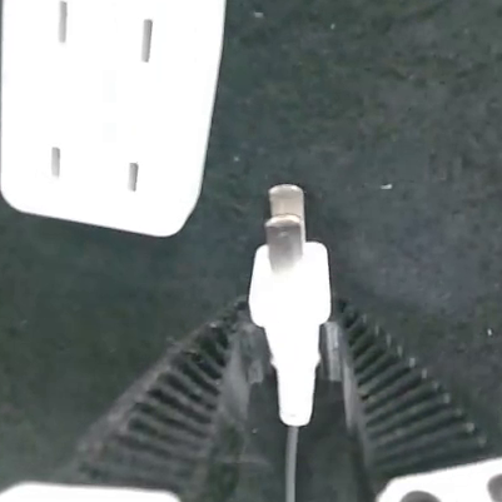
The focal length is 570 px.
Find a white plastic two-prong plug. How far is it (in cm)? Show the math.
Pixel: (291, 283)
Edges: (290, 185), (290, 425)
Size in pixels = 425 - 185 = 240 px
Actual size ≈ 5.0 cm
Depth = focal length * actual size / size in pixels = 570 * 5.0 / 240 = 11.9 cm
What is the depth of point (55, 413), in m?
0.129
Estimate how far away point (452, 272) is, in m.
0.122
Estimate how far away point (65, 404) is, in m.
0.129
